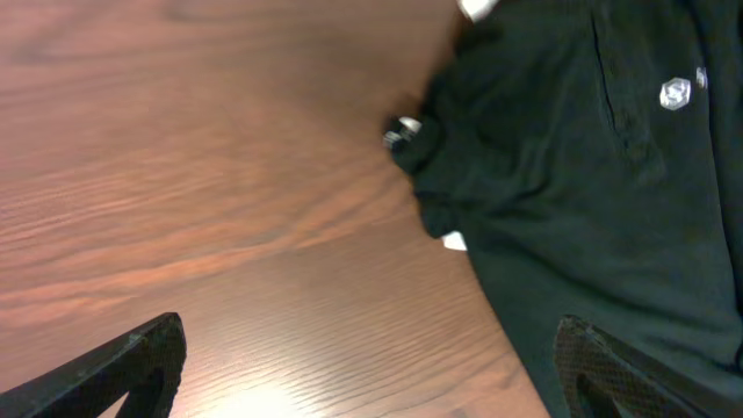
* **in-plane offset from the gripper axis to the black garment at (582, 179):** Right: 207 millimeters and down: 56 millimeters.
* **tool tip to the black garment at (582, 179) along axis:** 274 millimeters.
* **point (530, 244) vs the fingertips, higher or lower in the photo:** Higher.
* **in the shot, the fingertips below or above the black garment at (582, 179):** Below.
